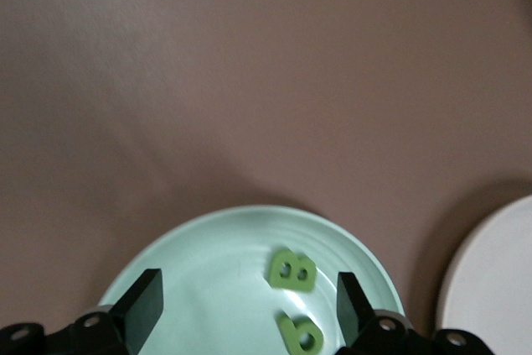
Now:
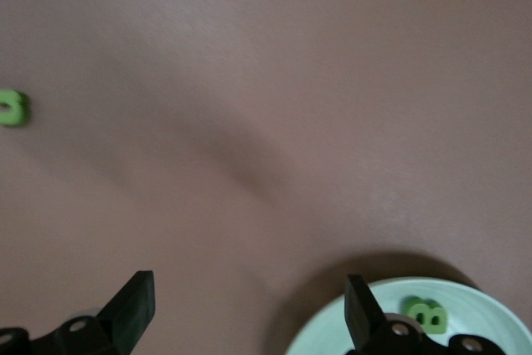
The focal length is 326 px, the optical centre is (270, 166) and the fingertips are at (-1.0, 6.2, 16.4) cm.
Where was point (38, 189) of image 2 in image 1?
out of view
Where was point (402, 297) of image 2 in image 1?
[272, 245]
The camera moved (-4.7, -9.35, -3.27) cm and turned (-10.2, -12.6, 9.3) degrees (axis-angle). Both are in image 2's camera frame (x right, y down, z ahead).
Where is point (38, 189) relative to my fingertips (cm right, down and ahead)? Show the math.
Match in image 1: out of view, so can't triangulate
Depth: about 24.0 cm
Right of the camera: about -17.3 cm
Down from the camera: about 1.7 cm
Offset = (right, down, depth) - fingertips = (-17.3, 1.7, 24.0) - (-1.0, 6.2, 16.4) = (-16.3, -4.5, 7.6) cm
Between the fingers? no
